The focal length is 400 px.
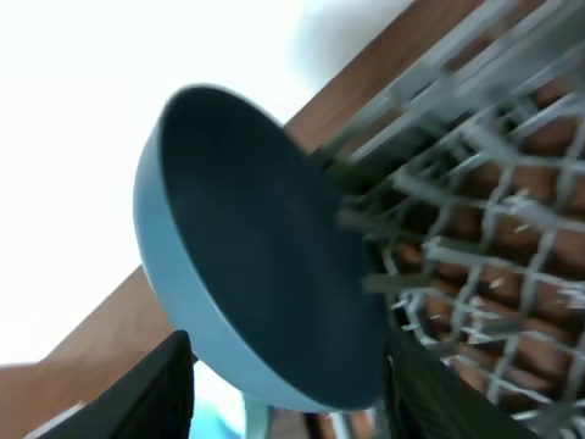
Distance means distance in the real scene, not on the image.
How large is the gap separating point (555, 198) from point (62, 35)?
0.406 metres

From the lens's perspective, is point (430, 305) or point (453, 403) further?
point (430, 305)

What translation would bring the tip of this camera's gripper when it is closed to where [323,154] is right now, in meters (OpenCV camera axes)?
(0.028, -0.086, 0.222)

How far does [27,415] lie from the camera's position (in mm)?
1007

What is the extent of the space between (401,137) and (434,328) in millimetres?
159

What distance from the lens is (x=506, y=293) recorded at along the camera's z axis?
0.293 metres

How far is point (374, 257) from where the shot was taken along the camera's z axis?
369 mm

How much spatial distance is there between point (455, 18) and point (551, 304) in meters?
0.254

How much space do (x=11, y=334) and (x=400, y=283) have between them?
3.001ft

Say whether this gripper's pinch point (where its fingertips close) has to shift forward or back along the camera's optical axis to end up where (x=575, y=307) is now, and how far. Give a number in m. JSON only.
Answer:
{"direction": "forward", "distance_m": 0.166}

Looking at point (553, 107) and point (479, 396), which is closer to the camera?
point (479, 396)

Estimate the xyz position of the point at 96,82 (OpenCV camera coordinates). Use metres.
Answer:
(-0.189, -0.133, 0.373)

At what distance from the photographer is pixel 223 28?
361 mm

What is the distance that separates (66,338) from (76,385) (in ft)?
0.458

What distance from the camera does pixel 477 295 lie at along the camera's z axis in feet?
1.003

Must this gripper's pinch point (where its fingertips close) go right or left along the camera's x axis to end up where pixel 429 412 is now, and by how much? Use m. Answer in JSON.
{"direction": "right", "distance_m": 0.028}

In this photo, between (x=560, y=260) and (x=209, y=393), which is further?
(x=209, y=393)

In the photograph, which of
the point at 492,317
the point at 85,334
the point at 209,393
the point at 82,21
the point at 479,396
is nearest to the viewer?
the point at 479,396

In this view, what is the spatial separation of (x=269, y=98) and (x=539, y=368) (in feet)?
1.172

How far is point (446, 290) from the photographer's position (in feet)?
1.060

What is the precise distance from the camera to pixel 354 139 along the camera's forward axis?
0.307m

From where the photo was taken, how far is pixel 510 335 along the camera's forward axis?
28.4cm

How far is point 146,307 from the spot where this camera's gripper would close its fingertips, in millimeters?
651

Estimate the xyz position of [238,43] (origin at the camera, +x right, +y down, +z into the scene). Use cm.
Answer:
(-5.3, -17.1, 37.9)

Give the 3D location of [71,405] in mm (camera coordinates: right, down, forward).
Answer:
(-501, 421, 875)

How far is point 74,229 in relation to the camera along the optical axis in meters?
0.574

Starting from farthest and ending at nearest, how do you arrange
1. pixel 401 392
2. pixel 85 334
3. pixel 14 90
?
pixel 85 334
pixel 14 90
pixel 401 392
